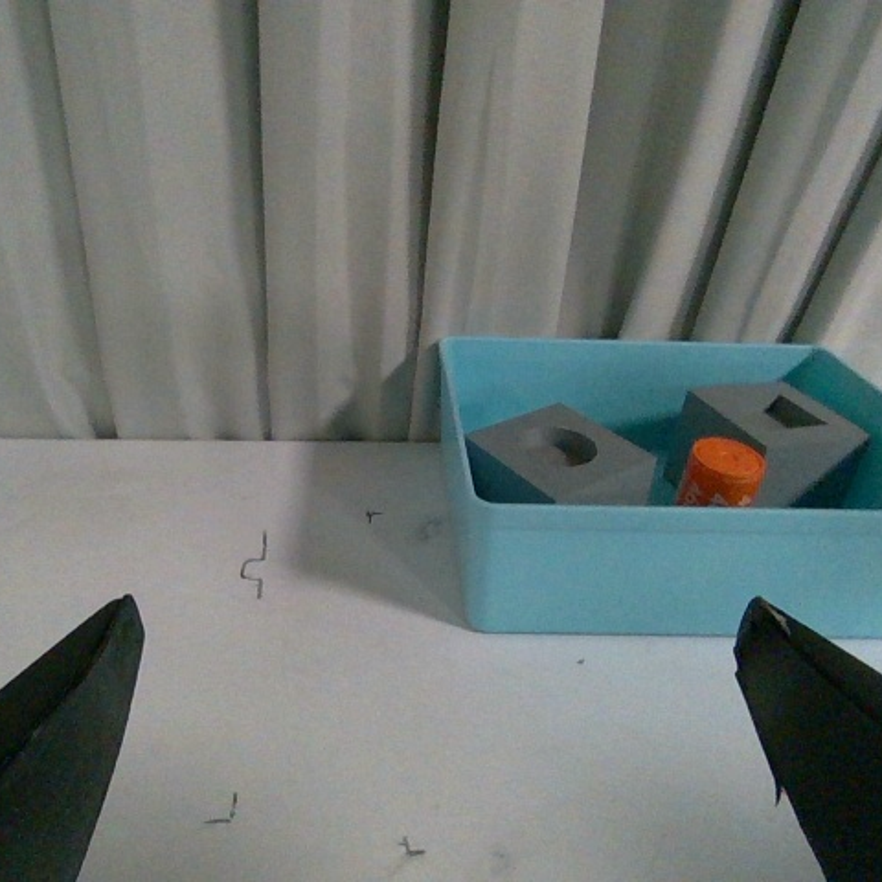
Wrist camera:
Operator: Would a move to the left bring the gripper in line with the blue box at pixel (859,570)?
Robot: Nope.
Operator: my fingertips and the orange cylinder: how far apart (inches)?
Robot: 16.7
Operator: What is the forward (approach-axis) distance from the jaw tips to the blue box (inches)?
Robot: 10.0
